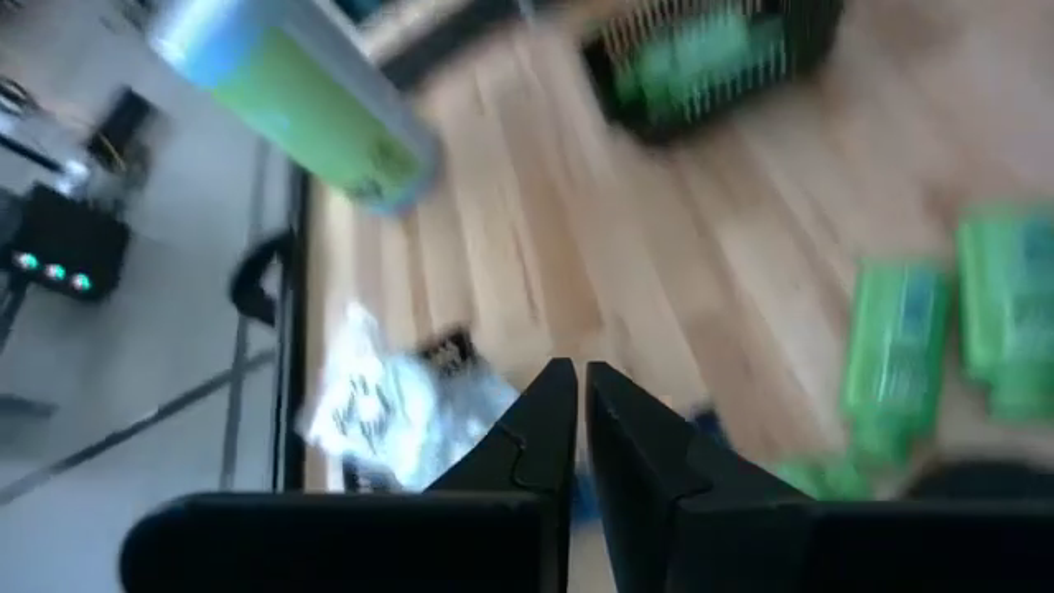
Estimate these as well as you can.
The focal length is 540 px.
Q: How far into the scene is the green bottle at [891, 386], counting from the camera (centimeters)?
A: 23.9 centimeters
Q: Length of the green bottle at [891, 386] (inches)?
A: 3.8 inches
